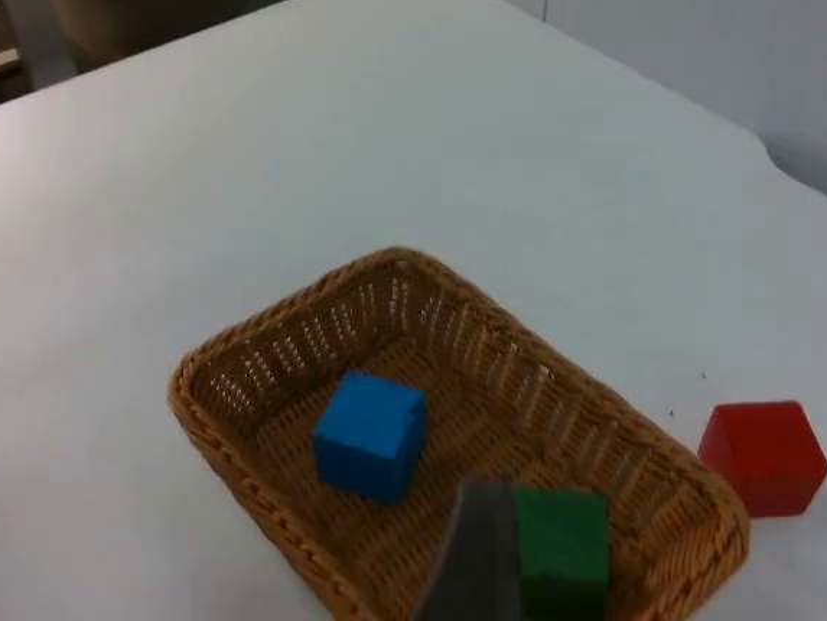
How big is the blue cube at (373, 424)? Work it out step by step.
Real span ~ 6.8 cm
Endpoints: (352, 491), (388, 381)
Apparent span = sqrt((388 - 352)**2 + (491 - 381)**2) = 116 px
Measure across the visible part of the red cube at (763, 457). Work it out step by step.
Real span ~ 6.5 cm
Endpoints: (761, 404), (766, 516)
Apparent span = sqrt((766 - 761)**2 + (516 - 404)**2) = 112 px
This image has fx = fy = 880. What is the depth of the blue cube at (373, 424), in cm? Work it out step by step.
Distance = focal length * real span / apparent span = 880 * 6.8 / 116 = 51.6 cm
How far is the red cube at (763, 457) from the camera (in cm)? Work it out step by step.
Distance = focal length * real span / apparent span = 880 * 6.5 / 112 = 51.1 cm
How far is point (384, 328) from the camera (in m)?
0.603
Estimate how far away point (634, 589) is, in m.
0.476
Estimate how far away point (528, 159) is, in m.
0.767
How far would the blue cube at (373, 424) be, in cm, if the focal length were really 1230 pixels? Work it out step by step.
Distance = focal length * real span / apparent span = 1230 * 6.8 / 116 = 72.1 cm
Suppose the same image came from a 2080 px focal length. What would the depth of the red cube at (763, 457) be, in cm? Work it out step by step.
Distance = focal length * real span / apparent span = 2080 * 6.5 / 112 = 120.7 cm
